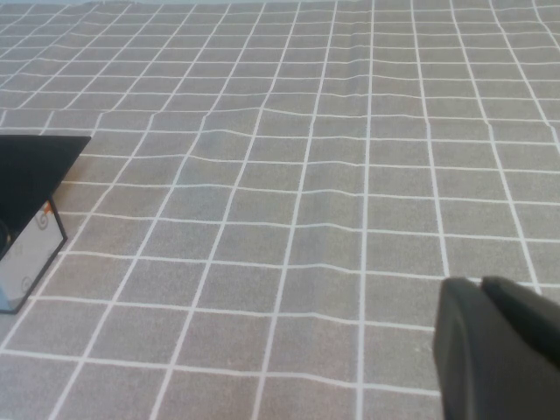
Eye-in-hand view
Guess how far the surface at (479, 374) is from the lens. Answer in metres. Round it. 0.08 metres.
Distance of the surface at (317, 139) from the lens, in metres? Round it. 0.44 metres.
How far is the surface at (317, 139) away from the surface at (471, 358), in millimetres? 369 millimetres.
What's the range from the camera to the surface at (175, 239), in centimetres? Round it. 35 centimetres.
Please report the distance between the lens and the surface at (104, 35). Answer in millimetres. 667 millimetres.
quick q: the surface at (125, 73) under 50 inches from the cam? Yes.
